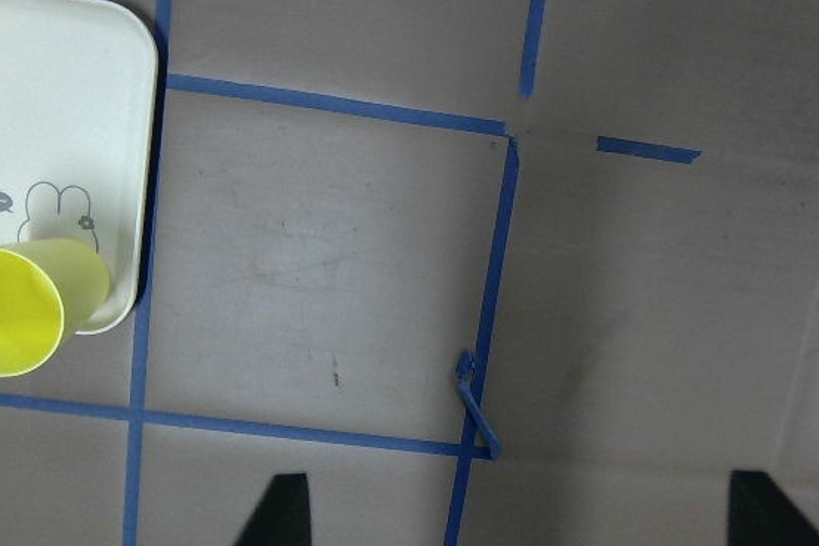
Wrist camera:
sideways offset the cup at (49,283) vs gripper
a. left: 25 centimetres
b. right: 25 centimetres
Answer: a.
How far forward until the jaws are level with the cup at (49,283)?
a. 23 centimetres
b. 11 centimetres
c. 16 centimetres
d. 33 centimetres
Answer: a.
